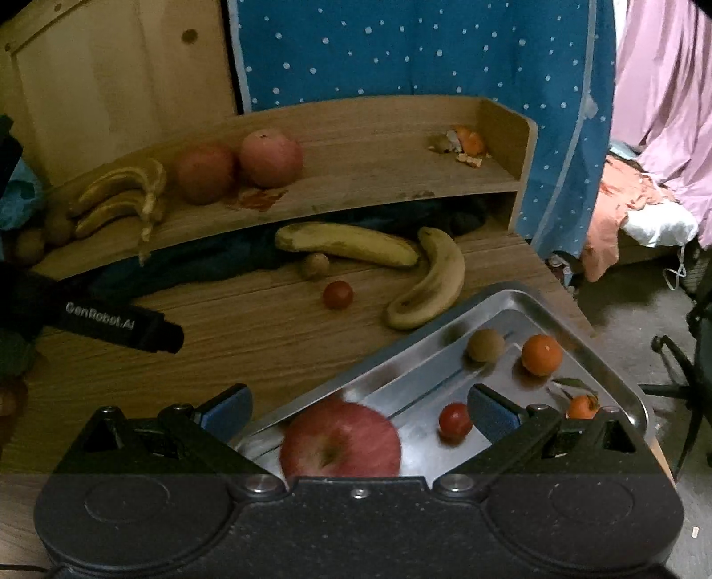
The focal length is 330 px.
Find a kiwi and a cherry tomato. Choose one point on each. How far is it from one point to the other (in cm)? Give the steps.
Kiwi: pixel (314, 265), depth: about 31.0 cm
Cherry tomato: pixel (455, 421), depth: about 20.5 cm
Offset across the image: about 15.6 cm
Depth offset = 31.0 - 20.5 = 10.5 cm
Straight-line distance = sqrt(offset across the image^2 + depth offset^2) = sqrt(15.6^2 + 10.5^2) = 18.8 cm
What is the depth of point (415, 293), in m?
0.275
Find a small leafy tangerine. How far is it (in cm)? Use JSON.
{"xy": [583, 405], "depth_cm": 19.4}
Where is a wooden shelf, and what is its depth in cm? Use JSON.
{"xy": [356, 196], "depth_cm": 30.8}
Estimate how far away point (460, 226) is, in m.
0.349
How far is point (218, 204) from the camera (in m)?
0.312
